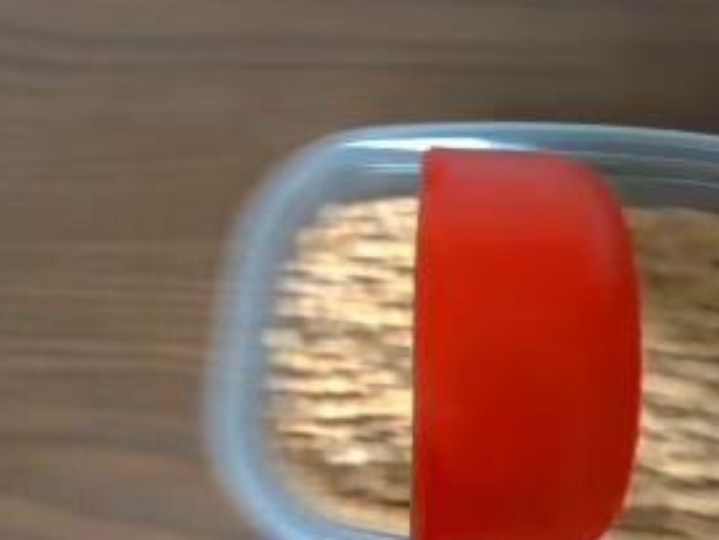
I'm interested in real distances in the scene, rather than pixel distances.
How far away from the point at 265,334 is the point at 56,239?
0.14 meters

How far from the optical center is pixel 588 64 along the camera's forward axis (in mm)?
308

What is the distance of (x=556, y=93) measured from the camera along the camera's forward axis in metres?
0.31

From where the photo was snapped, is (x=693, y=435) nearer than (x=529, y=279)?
No

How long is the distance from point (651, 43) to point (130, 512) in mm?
245

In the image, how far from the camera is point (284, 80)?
333mm

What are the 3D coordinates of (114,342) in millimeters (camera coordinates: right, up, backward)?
(-89, -27, -316)

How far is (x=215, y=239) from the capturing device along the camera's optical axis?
32.0cm

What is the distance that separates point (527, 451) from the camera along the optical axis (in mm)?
102

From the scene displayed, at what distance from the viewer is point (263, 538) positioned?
28.2cm

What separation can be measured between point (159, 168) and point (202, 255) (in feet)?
0.13

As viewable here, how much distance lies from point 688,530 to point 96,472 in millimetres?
200

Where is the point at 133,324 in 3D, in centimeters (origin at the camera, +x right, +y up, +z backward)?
(-8.2, -2.0, -31.7)

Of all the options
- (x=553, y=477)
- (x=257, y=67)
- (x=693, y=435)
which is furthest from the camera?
(x=257, y=67)

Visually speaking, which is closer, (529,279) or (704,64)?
(529,279)

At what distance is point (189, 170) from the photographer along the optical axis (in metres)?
0.33

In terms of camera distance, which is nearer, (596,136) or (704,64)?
(596,136)

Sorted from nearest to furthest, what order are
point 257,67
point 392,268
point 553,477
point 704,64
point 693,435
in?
point 553,477 < point 693,435 < point 392,268 < point 704,64 < point 257,67

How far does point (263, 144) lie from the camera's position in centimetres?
32.7

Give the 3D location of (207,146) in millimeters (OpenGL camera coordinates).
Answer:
(-57, 46, -332)

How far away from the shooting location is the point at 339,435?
0.23 m

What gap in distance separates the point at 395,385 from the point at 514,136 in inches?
2.94

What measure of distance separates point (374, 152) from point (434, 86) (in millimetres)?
93
